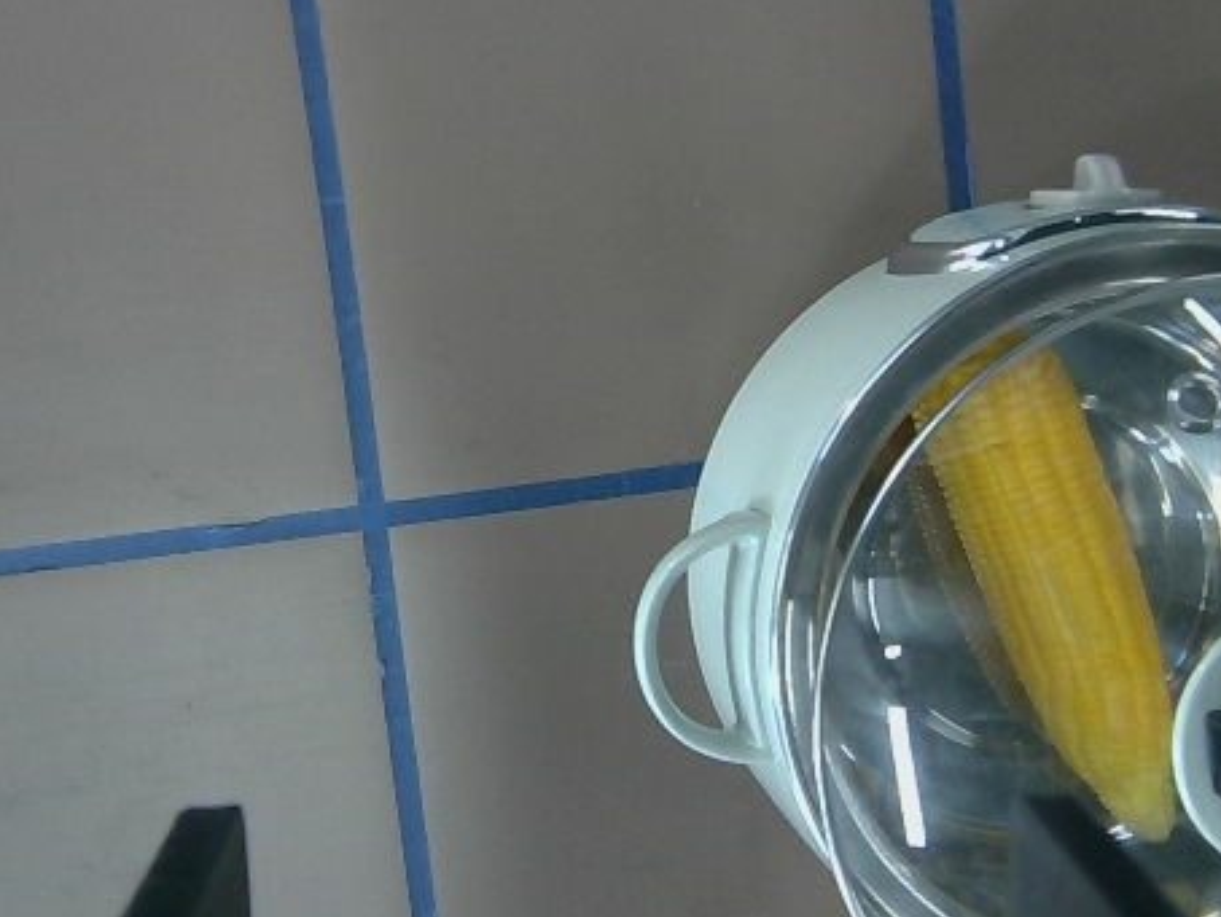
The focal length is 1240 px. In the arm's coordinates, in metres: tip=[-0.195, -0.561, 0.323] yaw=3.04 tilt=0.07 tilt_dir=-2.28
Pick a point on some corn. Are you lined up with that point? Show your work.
Corn: at (1036, 514)
Spot straight below the gripper: (522, 489)
Gap right in the image ≈ 0.159 m
Gap up in the image ≈ 0.002 m
Image right, in the arm's axes = (cos(yaw), sin(yaw)) = (cos(3.04), sin(3.04)) = (-0.995, 0.101)
Image up, in the arm's axes = (-sin(yaw), cos(yaw)) = (-0.101, -0.995)
Move = gap right × image right + gap up × image up = 0.159 × (-0.995, 0.101) + 0.002 × (-0.101, -0.995) = (-0.158, 0.014) m
New position = tip + move = (-0.195, -0.561) + (-0.158, 0.014) = (-0.353, -0.547) m
Length of the move = √((-0.158)² + 0.014²) = 0.159 m
Lined up (within 0.02 m)? 0.159 ≥ 0.02, so no
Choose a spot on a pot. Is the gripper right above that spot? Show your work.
Pot: at (1208, 337)
Spot straight below the gripper: (522, 489)
Gap right in the image ≈ 0.230 m
Gap up in the image ≈ 0.058 m
Image right, in the arm's axes = (cos(yaw), sin(yaw)) = (cos(3.04), sin(3.04)) = (-0.995, 0.101)
Image up, in the arm's axes = (-sin(yaw), cos(yaw)) = (-0.101, -0.995)
Move = gap right × image right + gap up × image up = 0.230 × (-0.995, 0.101) + 0.058 × (-0.101, -0.995) = (-0.235, -0.034) m
New position = tip + move = (-0.195, -0.561) + (-0.235, -0.034) = (-0.430, -0.595) m
Length of the move = √((-0.235)² + (-0.034)²) = 0.237 m
Lined up (within 0.02 m)? 0.237 ≥ 0.02, so no
